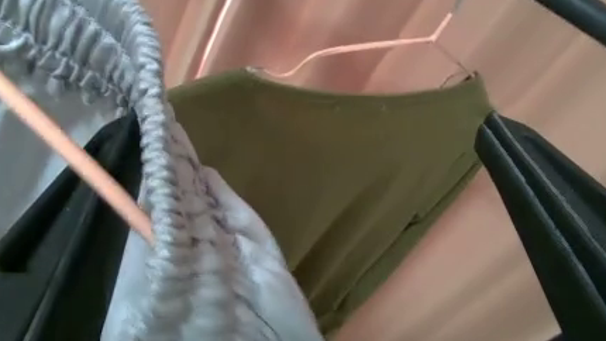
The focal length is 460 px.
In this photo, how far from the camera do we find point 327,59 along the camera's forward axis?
66.7cm

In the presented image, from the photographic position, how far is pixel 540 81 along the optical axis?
55.3cm

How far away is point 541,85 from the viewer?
555 millimetres

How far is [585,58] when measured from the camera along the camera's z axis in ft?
1.705

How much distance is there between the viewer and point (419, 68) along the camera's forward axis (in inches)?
23.96
